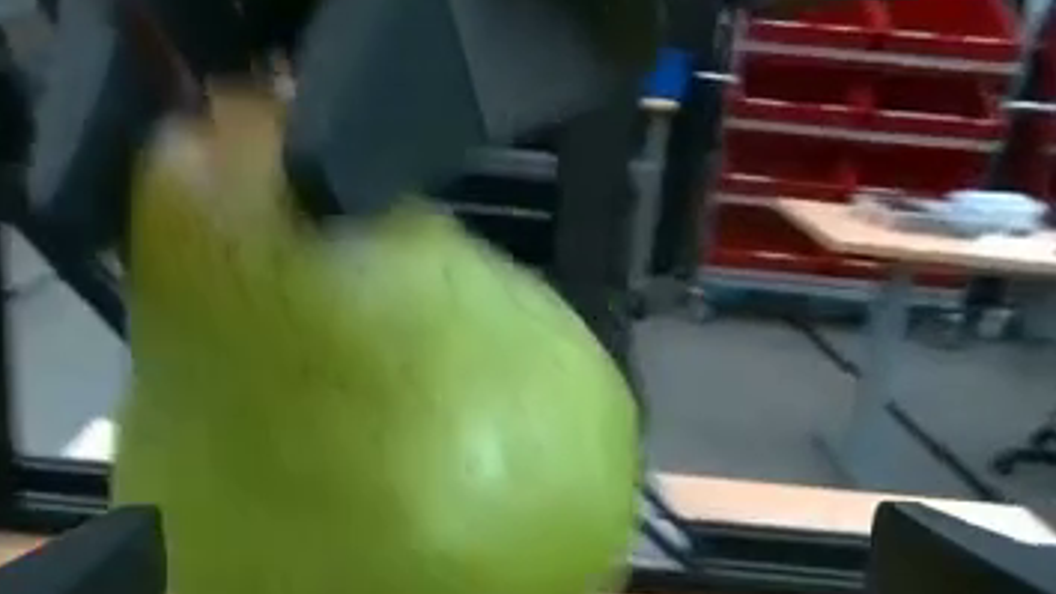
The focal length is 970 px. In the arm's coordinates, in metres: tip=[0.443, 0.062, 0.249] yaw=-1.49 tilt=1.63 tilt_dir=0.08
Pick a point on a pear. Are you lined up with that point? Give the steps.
Pear: pixel (374, 443)
Going straight down, the gripper lands at: (515, 538)
Offset right in the image ≈ -0.016 m
Offset up in the image ≈ 0.003 m
Image right, in the arm's axes = (cos(yaw), sin(yaw)) = (cos(-1.49), sin(-1.49)) = (0.081, -0.997)
Image up, in the arm's axes = (-sin(yaw), cos(yaw)) = (0.997, 0.081)
Move = offset right · image right + offset up · image up = -0.016 · (0.081, -0.997) + 0.003 · (0.997, 0.081) = (0.002, 0.016) m
Goal = tip + move = (0.443, 0.062) + (0.002, 0.016) = (0.445, 0.078) m
Length of the move = √(0.002² + 0.016²) = 0.016 m
Lined up (within 0.02 m)? 0.016 < 0.02, so yes
